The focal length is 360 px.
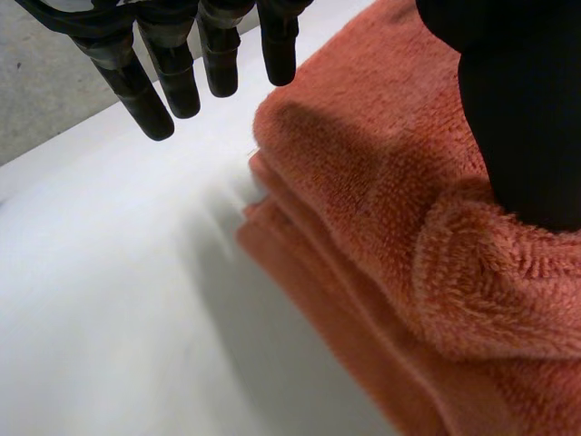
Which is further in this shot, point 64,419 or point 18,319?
point 18,319

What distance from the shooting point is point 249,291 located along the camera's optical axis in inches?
7.44

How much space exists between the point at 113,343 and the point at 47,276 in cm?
10.5

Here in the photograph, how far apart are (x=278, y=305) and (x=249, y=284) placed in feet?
0.075

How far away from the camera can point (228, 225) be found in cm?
22.9

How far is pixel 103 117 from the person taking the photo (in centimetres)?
52.3

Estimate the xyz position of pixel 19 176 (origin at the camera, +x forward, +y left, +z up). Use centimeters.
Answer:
(44.9, 34.6, 5.7)

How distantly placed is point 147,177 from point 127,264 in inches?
4.14

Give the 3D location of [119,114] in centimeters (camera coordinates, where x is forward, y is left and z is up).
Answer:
(50.1, 24.3, 15.0)

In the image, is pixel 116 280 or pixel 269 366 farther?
pixel 116 280

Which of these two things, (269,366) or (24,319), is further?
(24,319)

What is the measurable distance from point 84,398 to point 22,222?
240mm

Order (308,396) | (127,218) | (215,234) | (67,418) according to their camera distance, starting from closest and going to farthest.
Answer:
1. (308,396)
2. (67,418)
3. (215,234)
4. (127,218)

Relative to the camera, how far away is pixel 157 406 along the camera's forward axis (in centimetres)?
16.1

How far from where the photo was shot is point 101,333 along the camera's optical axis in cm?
20.1

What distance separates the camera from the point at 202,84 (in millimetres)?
461

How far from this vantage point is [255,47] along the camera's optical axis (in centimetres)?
50.7

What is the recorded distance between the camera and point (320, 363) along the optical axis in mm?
152

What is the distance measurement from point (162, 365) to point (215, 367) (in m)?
0.030

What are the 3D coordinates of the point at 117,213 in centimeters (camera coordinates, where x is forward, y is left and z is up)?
(28.6, 14.0, 0.6)

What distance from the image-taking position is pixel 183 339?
18.1 centimetres

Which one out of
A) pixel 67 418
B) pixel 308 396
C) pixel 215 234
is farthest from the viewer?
pixel 215 234

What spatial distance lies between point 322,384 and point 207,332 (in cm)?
6.5
